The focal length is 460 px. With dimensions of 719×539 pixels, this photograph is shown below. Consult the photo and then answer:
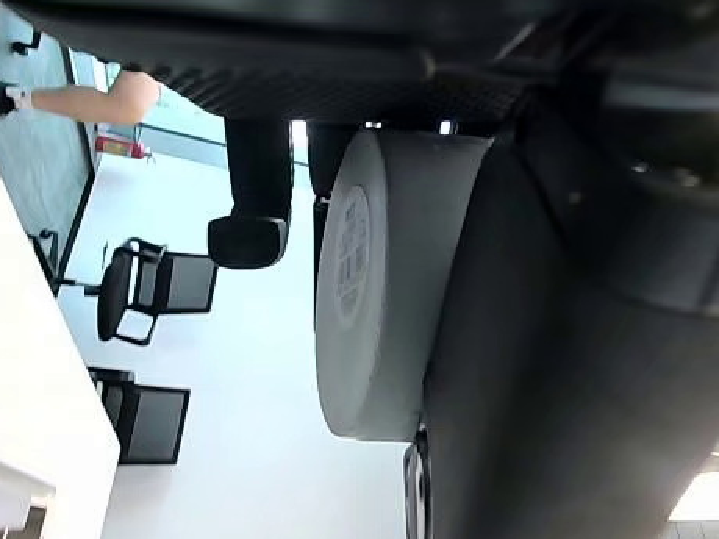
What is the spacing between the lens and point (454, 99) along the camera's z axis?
0.077m

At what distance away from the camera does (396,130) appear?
0.090 metres

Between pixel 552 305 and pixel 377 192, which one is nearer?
pixel 552 305

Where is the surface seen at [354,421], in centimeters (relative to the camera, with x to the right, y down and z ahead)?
(-0.1, 2.7, 8.3)

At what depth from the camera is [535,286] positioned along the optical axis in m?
0.049

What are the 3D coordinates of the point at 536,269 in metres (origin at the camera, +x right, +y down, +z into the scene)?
(0.019, 0.000, 0.049)

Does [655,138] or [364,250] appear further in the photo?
[364,250]

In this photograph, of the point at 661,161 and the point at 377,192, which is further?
the point at 377,192

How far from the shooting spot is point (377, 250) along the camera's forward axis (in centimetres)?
7.8

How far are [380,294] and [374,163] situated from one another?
0.024 meters

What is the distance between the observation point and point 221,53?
0.054 metres

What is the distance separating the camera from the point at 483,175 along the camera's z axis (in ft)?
0.196

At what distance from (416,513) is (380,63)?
0.222ft

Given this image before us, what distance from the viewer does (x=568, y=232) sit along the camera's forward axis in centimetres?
4.5

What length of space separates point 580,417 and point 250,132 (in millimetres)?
109

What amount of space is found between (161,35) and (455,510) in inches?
2.75

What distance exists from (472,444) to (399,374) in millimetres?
20

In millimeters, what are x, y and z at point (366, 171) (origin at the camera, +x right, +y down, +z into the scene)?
(1, -18, 86)

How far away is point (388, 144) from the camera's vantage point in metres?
0.081

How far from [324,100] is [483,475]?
0.064 m

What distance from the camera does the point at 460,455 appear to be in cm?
6.3
